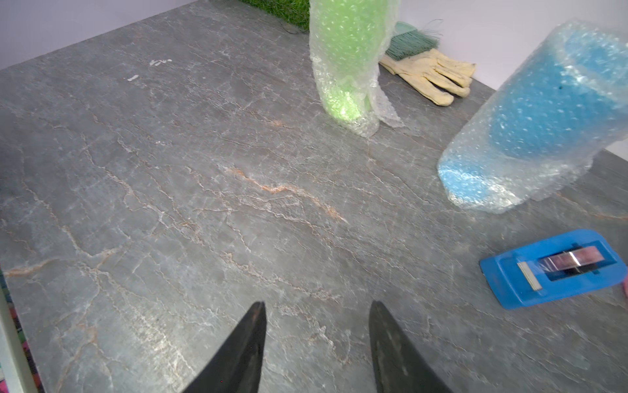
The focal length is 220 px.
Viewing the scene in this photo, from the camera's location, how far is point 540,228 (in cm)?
29.5

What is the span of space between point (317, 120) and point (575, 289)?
0.355m

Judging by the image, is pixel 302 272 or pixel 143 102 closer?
pixel 302 272

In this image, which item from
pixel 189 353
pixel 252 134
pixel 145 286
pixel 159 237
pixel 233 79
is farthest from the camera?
pixel 233 79

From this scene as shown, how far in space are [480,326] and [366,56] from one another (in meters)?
0.298

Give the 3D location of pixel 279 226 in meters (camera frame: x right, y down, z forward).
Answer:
(-0.045, 0.040, 0.274)

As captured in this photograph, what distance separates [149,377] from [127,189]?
0.667 ft

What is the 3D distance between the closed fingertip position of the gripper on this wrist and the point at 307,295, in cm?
15.3

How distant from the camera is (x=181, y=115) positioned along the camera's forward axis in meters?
0.351

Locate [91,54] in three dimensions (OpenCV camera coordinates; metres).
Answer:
(-0.417, -0.236, 0.409)

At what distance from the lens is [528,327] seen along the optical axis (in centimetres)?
23.7

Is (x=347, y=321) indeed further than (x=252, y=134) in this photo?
No

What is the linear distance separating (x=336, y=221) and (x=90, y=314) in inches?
10.58

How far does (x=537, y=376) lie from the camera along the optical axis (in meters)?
0.217

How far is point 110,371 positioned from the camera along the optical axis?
0.198 m

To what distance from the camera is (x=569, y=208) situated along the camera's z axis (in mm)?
313

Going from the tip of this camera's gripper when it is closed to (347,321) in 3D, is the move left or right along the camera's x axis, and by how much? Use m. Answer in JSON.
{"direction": "right", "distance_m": 0.032}

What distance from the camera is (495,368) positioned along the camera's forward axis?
0.714 feet

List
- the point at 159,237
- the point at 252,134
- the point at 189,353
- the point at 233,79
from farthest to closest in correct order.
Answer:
the point at 233,79
the point at 252,134
the point at 159,237
the point at 189,353

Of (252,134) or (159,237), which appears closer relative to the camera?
(159,237)

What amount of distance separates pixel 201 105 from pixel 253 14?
0.986 feet

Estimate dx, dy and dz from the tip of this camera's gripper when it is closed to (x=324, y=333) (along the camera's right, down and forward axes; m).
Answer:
(0.008, 0.083, 0.127)

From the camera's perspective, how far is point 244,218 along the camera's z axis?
0.275m

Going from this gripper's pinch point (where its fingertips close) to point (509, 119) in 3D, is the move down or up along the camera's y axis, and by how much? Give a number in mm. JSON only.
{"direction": "up", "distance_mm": 115}

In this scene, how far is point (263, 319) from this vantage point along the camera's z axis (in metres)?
0.091

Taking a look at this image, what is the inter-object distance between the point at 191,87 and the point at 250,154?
17.9 centimetres

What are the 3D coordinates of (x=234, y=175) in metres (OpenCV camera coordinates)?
(-0.113, -0.020, 0.304)
